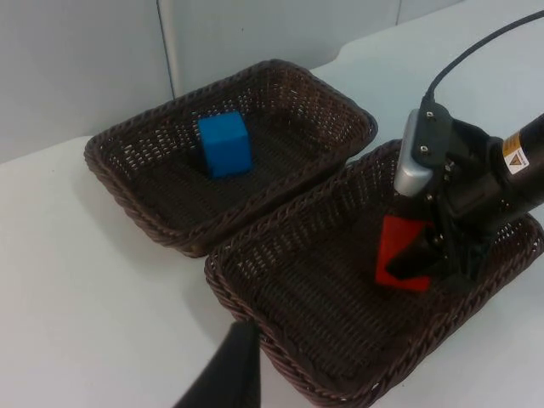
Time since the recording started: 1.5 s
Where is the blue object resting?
It is inside the farther of the two baskets.
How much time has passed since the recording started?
1.5 s
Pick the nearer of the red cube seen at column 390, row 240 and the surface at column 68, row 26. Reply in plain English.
That would be the red cube seen at column 390, row 240.
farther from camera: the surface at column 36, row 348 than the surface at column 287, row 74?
nope
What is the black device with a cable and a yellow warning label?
It looks like a robotic hand or gripper.
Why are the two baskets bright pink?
They aren't pink; they're dark brown.
